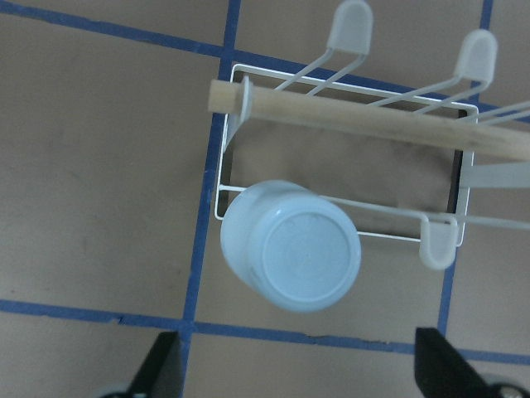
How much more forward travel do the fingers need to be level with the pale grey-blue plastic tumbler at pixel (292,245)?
3.1 cm.

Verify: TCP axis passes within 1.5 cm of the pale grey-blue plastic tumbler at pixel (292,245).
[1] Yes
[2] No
2

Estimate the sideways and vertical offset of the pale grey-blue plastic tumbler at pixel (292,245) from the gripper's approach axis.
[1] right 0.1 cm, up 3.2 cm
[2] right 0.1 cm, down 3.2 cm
1

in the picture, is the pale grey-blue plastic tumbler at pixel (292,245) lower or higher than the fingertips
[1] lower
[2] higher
2

